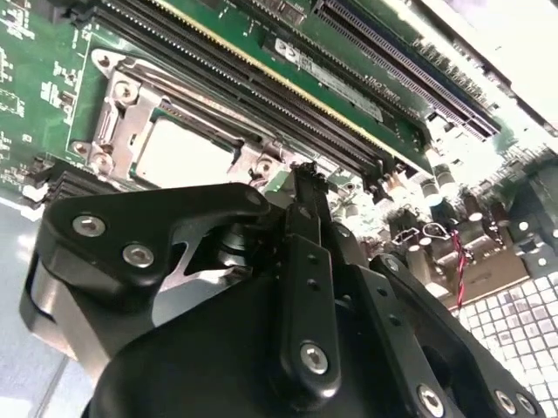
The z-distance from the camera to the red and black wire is eighteen centimetres.
